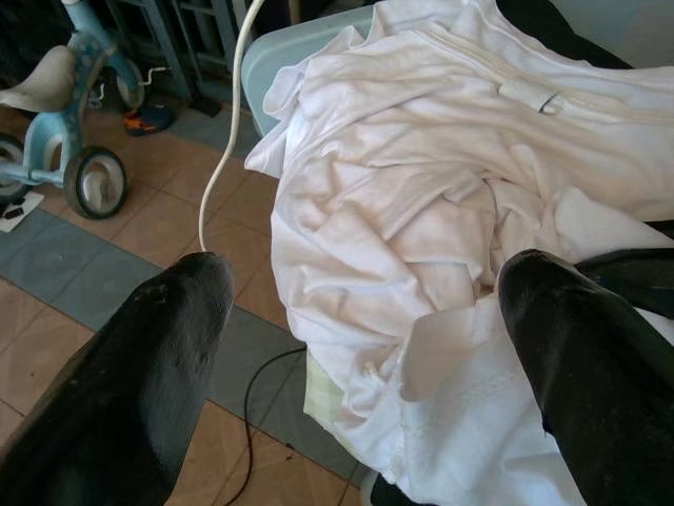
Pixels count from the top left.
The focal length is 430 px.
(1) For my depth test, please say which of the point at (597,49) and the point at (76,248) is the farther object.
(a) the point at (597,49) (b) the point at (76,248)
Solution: (b)
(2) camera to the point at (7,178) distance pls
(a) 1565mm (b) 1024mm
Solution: (b)
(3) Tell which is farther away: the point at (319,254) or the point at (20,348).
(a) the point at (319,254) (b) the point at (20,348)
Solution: (b)
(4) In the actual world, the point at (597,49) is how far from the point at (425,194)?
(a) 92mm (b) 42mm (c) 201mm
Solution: (c)
